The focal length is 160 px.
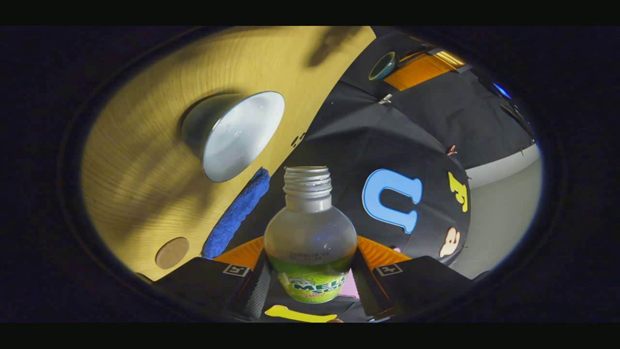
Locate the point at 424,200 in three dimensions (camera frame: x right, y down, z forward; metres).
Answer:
(0.506, 0.108, 0.536)

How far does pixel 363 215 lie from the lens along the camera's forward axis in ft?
1.776

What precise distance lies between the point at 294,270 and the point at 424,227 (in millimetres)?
728

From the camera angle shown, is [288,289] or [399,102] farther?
[399,102]

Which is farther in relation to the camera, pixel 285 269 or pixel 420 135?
pixel 420 135

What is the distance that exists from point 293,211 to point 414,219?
0.667 meters

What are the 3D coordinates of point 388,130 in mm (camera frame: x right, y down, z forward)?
(331, -239, 564)

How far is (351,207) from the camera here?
0.553m

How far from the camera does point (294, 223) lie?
0.288ft

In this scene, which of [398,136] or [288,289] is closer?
[288,289]

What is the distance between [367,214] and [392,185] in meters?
0.173

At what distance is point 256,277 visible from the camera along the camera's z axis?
0.068 m

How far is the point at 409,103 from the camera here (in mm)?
502

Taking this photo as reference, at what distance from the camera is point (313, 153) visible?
0.652 metres

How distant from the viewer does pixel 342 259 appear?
3.36 inches

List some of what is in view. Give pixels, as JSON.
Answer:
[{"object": "water bottle", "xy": [310, 237]}, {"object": "coaster", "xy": [172, 252]}, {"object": "blue cloth", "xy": [237, 213]}]

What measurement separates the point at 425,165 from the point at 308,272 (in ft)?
2.392

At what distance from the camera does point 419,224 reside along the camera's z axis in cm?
53.7
